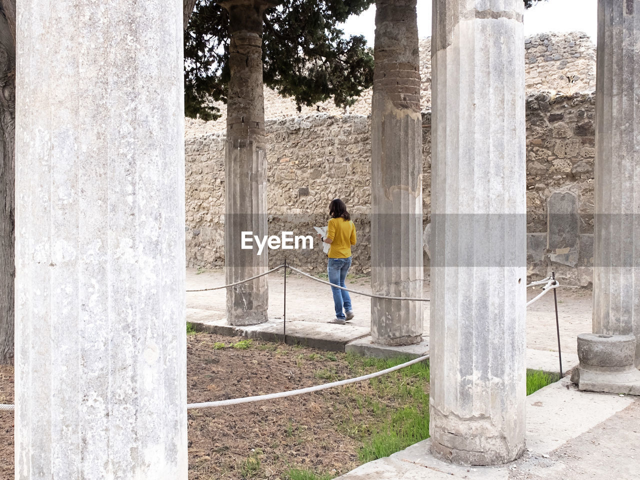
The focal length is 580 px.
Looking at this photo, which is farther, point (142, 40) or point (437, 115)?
point (437, 115)

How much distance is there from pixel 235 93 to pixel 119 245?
6.27m

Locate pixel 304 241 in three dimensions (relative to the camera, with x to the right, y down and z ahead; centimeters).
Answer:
(-35, 3, 1330)

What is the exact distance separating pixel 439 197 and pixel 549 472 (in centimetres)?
154

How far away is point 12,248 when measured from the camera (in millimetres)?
5227

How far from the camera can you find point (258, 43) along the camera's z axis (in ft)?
24.2

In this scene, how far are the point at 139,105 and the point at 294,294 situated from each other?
30.9 feet

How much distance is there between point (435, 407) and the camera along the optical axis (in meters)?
3.29

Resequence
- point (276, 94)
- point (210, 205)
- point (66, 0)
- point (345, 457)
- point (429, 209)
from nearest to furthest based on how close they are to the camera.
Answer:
point (66, 0) → point (345, 457) → point (429, 209) → point (210, 205) → point (276, 94)

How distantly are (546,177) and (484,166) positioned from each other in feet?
25.3

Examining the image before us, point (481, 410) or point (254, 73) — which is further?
point (254, 73)

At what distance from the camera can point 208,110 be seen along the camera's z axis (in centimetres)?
949

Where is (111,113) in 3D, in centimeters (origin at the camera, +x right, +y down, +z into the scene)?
(-50, -31, 141)

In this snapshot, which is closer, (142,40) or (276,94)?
(142,40)

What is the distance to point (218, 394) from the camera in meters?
4.72

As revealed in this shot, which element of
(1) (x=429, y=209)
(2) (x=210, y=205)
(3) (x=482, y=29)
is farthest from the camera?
(2) (x=210, y=205)

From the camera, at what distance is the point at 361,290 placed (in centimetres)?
1081

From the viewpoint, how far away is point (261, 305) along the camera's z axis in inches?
299

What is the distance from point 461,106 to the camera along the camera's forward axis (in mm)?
3039

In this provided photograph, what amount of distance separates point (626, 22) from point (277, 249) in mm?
9990

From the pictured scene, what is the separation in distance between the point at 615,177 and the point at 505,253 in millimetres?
2154

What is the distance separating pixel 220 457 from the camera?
137 inches

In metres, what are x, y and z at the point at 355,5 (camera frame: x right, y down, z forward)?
(0.47, -3.10, 7.70)
